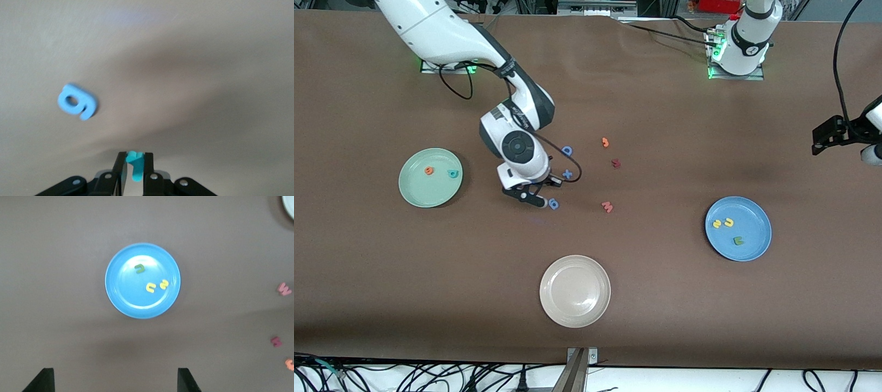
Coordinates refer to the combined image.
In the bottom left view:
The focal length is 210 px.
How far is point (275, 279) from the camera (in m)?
0.569
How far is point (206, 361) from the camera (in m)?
0.592
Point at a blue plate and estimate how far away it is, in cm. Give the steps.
Pixel: (127, 297)
Edge pixels: (115, 308), (169, 254)
Span in the image = √((169 - 115)² + (308 - 254)²) = 76 px
True span ≈ 19.7 cm
Distance = focal length × true span / span in the image = 210 × 19.7 / 76 = 54.4 cm
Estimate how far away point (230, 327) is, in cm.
58.2
